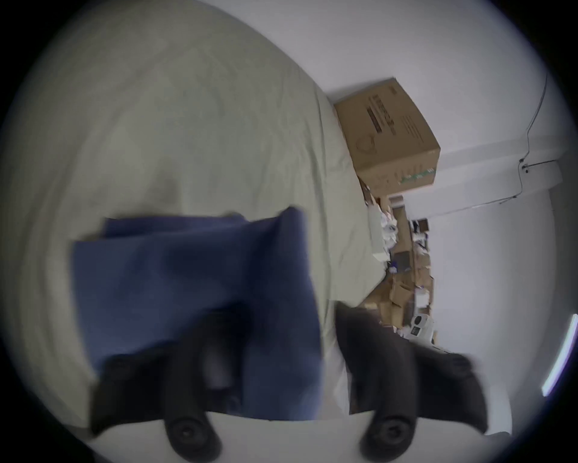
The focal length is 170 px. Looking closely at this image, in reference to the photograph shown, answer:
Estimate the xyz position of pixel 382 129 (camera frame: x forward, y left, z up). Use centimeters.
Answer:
(74.7, -51.5, 56.7)

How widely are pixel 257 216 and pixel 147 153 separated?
16.3cm

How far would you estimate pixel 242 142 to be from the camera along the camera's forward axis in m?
0.240

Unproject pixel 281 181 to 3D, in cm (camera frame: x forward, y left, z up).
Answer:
(29.8, 1.5, 9.1)

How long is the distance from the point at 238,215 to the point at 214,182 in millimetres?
52

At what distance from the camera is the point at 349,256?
20.05 inches

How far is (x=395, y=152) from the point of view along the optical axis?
27.77 inches

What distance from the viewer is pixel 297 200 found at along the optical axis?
32.6 cm

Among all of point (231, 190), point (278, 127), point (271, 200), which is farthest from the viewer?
point (278, 127)

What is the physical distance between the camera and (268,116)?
1.016 ft

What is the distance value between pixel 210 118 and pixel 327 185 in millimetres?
345

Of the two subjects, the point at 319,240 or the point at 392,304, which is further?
the point at 392,304

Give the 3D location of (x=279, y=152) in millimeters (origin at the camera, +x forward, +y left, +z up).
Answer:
(312, 19, 156)

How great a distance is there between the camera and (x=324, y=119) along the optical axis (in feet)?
2.043

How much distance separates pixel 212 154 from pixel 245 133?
86 mm

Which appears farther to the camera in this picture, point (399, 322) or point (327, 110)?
point (399, 322)

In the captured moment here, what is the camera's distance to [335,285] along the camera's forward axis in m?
0.394

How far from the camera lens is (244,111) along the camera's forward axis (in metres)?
0.255

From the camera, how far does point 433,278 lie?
2.092 meters

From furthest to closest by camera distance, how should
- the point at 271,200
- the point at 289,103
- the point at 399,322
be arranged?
the point at 399,322 → the point at 289,103 → the point at 271,200

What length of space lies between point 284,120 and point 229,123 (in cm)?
18.2

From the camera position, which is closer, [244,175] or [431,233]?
[244,175]

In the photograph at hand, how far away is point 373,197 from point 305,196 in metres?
1.025
